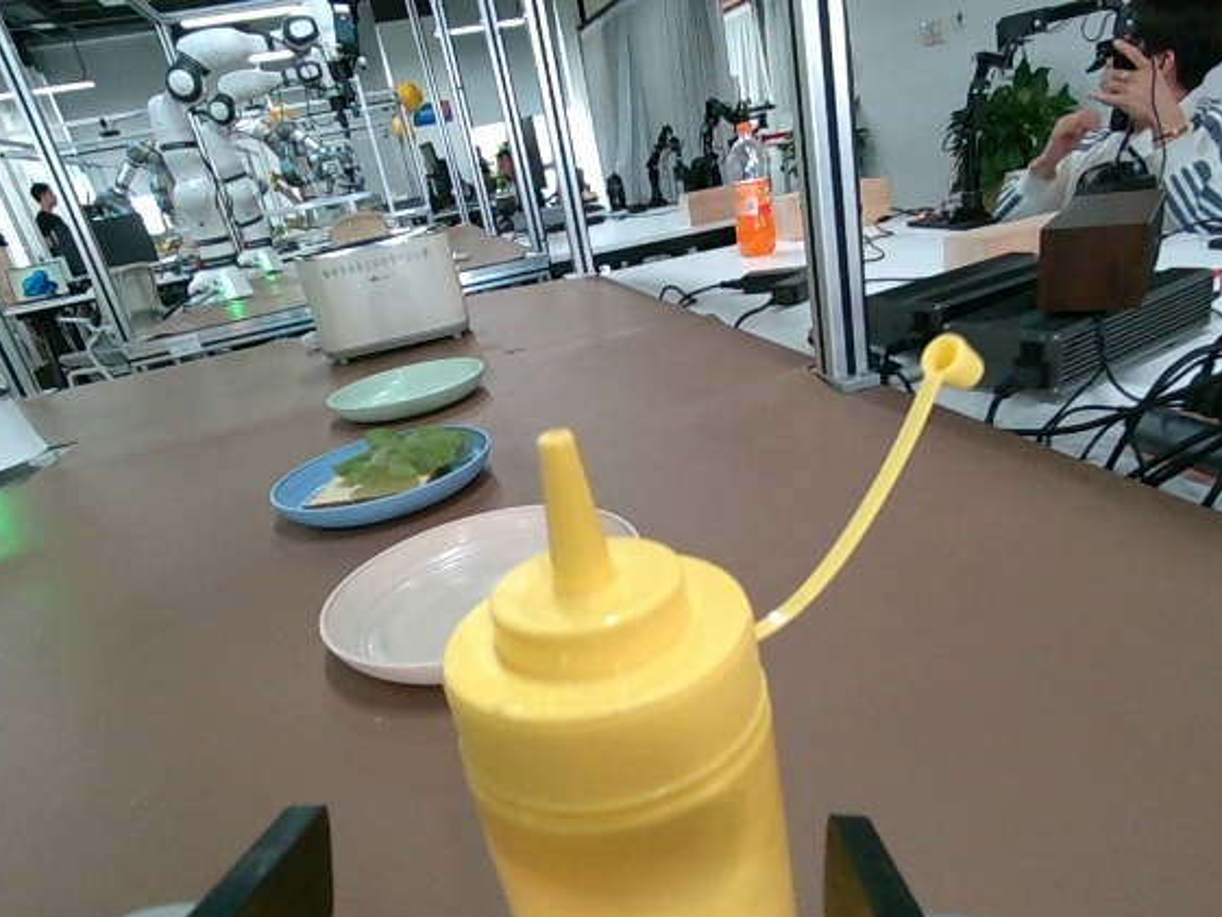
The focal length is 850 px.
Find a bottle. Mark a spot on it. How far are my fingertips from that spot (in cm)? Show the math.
Where the fingertips would meet: at (585, 833), depth ≈ 16.4 cm
Bottle: at (604, 685), depth ≈ 14.0 cm
Ahead = object depth − fingertip depth = 14.0 − 16.4 = -2.4 cm
Right of the fingertips ≈ 0.5 cm
Down from the fingertips ≈ -3.3 cm
Distance = √(ahead² + right² + down²) = √((-2.4)² + 0.5² + (-3.3)²) = 4.1 cm
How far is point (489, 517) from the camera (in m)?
0.596
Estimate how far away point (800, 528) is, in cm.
55.4
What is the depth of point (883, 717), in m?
0.370
